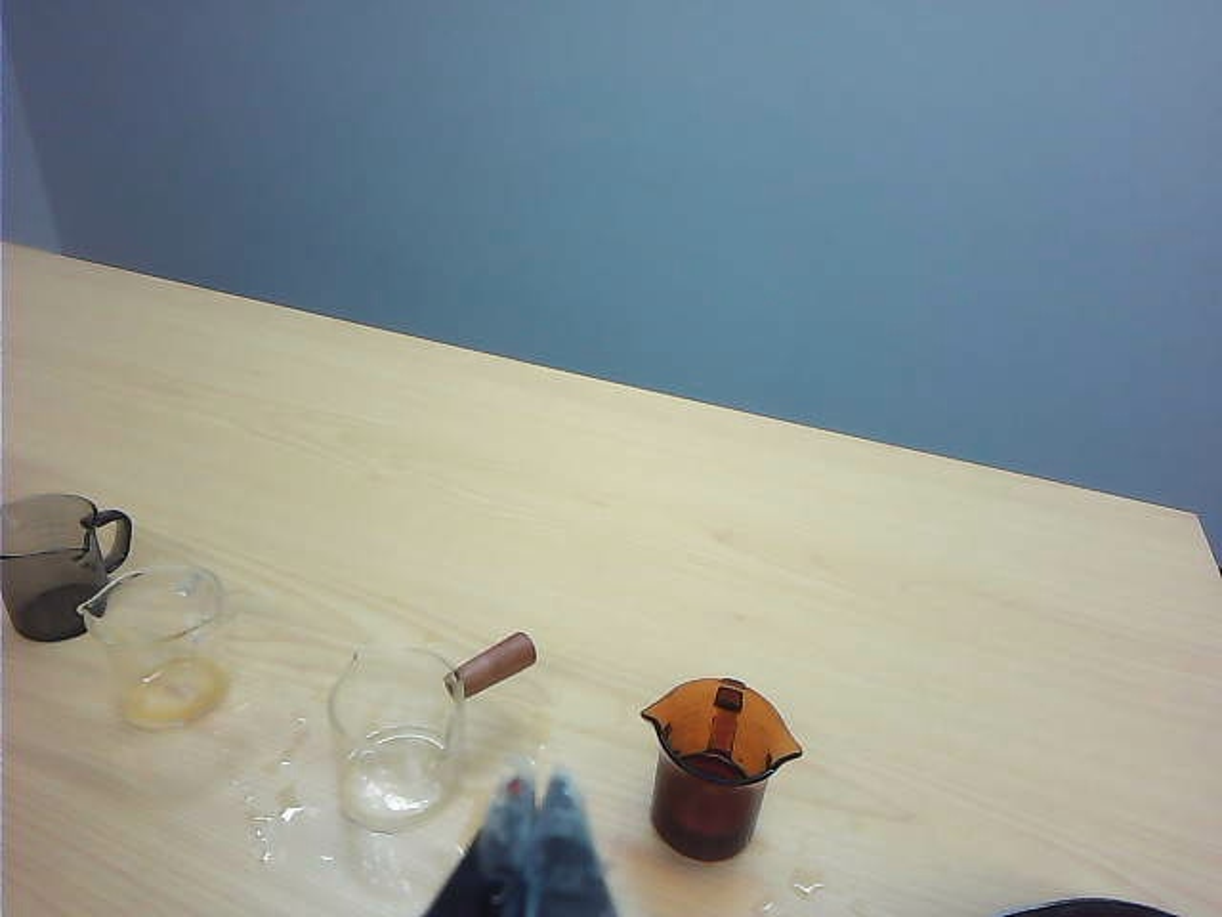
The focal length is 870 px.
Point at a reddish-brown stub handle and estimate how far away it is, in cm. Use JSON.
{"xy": [503, 660], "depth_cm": 43.5}
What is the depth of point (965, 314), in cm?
69.4
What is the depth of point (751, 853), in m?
0.41
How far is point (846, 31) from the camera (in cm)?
62.0
